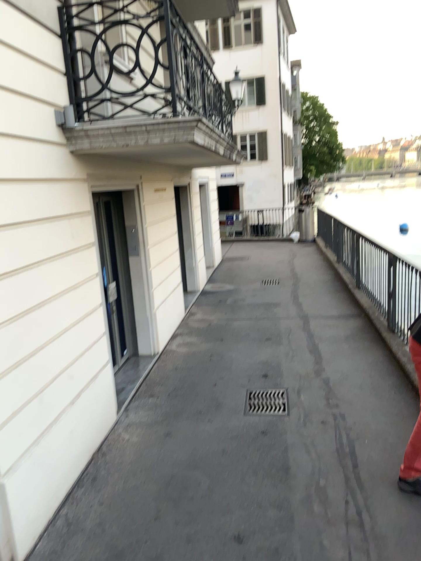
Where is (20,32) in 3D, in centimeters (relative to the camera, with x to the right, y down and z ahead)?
(-124, -159, 302)

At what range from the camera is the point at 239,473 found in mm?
3449

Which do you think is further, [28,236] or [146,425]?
[146,425]

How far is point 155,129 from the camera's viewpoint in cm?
365

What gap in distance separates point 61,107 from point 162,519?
3.03m

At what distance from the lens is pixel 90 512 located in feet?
10.2

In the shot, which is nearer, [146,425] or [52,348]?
[52,348]

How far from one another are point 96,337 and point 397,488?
2599 millimetres

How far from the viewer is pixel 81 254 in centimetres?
386

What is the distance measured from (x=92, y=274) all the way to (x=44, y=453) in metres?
1.55

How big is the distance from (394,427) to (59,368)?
9.09ft

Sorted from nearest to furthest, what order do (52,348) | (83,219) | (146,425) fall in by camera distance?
(52,348)
(83,219)
(146,425)

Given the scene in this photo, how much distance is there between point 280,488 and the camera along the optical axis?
325 centimetres

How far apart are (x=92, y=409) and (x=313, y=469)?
183 centimetres

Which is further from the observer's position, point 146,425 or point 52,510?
point 146,425

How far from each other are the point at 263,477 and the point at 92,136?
9.36 ft

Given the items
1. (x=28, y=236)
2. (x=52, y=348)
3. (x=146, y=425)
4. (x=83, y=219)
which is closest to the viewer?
(x=28, y=236)

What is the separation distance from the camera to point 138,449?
12.6 feet

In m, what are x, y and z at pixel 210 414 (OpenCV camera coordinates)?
(-0.01, 1.27, 4.37)

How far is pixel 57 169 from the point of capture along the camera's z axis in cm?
345

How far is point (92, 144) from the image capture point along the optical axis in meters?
3.64

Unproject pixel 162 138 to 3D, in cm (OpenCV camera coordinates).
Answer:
(-39, -111, 369)

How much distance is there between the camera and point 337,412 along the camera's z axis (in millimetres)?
4238
